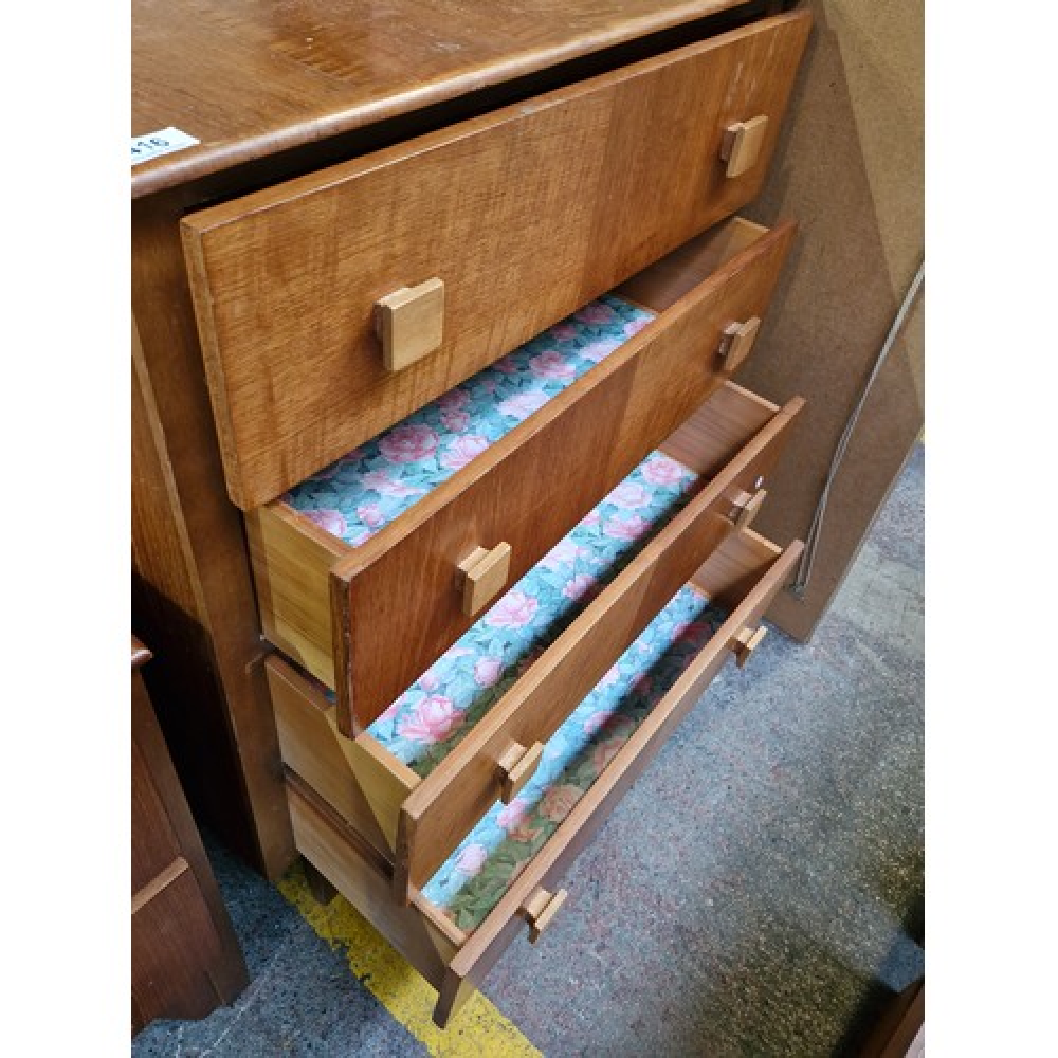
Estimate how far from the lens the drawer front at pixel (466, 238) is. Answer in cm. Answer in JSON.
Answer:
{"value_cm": 114.6}
